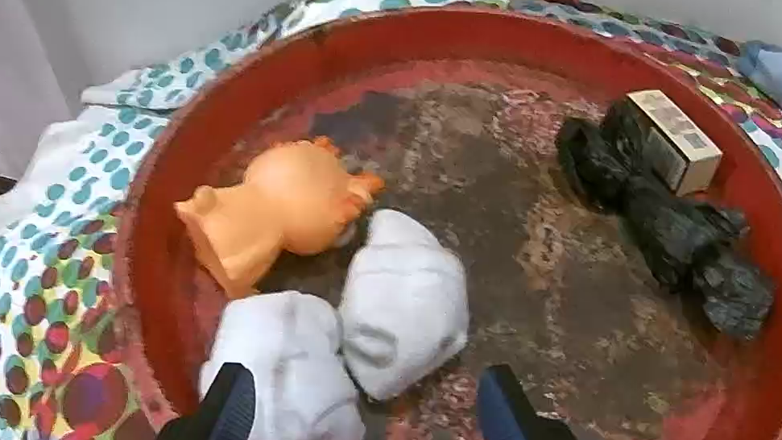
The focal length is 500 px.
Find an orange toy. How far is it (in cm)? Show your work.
Pixel: (284, 214)
Edges: (254, 157), (308, 255)
Span in pixels = sqrt((308 - 254)^2 + (255 - 157)^2) = 112 px
Real span: about 4.7 cm
Depth = focal length * real span / span in pixels = 500 * 4.7 / 112 = 21.0 cm
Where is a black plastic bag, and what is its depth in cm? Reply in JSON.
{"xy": [680, 231], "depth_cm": 18.4}
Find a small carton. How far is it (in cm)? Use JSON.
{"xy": [675, 139], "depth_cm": 22.4}
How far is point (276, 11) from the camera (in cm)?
47.4
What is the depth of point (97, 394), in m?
0.18
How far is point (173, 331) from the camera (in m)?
0.19
